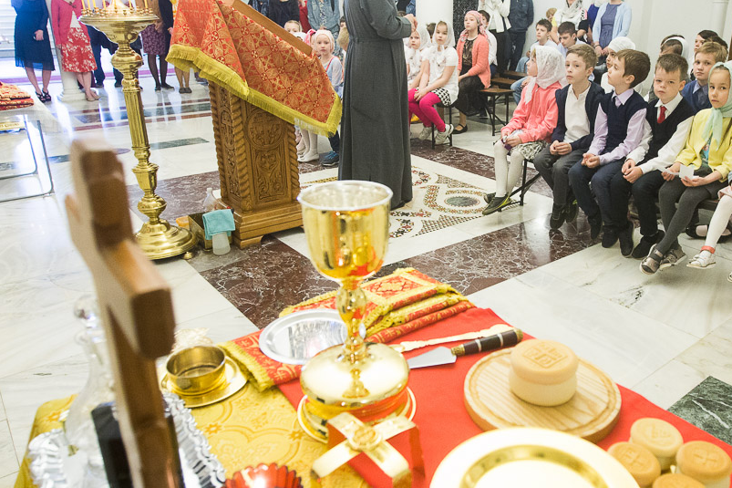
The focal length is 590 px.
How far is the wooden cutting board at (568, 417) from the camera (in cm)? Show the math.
Opposite edges: (463, 385), (621, 401)
True size parallel to the image plane ≈ 30.5 cm
Size in pixels = √((621 − 463)² + (401 − 385)²) = 159 px
Depth = focal length × true size ÷ size in pixels = 590 × 30.5 ÷ 159 = 113.2 cm
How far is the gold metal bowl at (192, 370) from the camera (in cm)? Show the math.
Opposite edges: (166, 369), (224, 369)
True size parallel to the image plane ≈ 12.2 cm
Size in pixels = 224 − 166 = 58 px
Depth = focal length × true size ÷ size in pixels = 590 × 12.2 ÷ 58 = 124.1 cm
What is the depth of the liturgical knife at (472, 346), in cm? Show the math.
Opposite edges: (408, 365), (523, 335)
True size parallel to the image plane ≈ 26.8 cm
Size in pixels = √((523 − 408)² + (365 − 335)²) = 119 px
Depth = focal length × true size ÷ size in pixels = 590 × 26.8 ÷ 119 = 132.9 cm
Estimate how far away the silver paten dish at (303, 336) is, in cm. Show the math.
Opposite edges: (263, 352), (337, 311)
True size parallel to the image plane ≈ 19.8 cm
Size in pixels = √((337 − 263)² + (352 − 311)²) = 85 px
Depth = focal length × true size ÷ size in pixels = 590 × 19.8 ÷ 85 = 137.4 cm
